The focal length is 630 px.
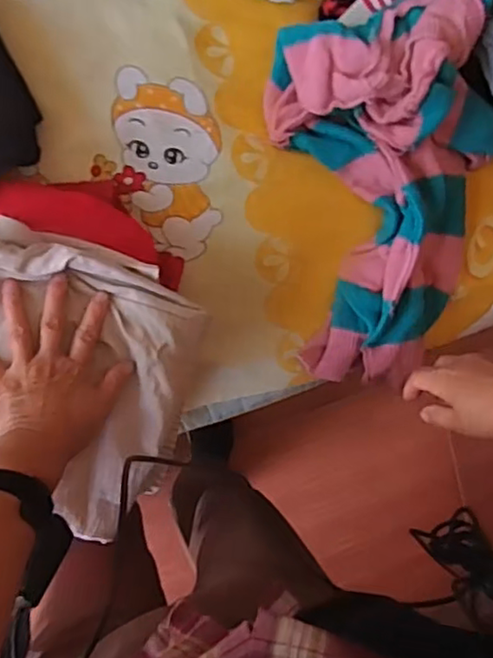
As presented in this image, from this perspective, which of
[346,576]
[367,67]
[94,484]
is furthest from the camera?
[346,576]

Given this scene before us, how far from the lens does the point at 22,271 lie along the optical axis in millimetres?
554

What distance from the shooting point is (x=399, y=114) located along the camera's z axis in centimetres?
69.6

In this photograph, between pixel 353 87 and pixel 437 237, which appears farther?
pixel 437 237

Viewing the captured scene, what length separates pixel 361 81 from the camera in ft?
2.203

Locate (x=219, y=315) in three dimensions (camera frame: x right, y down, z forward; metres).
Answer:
(-0.031, -0.016, 0.752)

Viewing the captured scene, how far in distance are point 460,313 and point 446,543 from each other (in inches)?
12.88

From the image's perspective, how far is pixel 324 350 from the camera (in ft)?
2.547

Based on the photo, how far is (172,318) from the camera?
586mm

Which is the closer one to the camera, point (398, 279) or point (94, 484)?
point (94, 484)

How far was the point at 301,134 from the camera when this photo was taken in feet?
2.386

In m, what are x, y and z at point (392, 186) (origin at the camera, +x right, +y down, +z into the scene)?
(0.172, -0.166, 0.745)

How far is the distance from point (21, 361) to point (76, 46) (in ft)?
1.129

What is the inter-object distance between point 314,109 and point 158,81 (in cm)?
17.1

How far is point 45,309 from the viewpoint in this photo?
562 mm

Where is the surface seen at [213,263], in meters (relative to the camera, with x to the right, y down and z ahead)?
(-0.037, -0.075, 0.738)

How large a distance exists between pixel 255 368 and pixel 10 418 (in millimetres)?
324

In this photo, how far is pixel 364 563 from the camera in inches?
52.25

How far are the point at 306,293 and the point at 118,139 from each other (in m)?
0.273

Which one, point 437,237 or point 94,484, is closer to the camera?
point 94,484

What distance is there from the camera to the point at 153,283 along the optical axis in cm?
58.2

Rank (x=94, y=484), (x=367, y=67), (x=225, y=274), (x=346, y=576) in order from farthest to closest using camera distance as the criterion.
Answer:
(x=346, y=576) → (x=225, y=274) → (x=367, y=67) → (x=94, y=484)

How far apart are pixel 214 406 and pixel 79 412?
0.871 ft
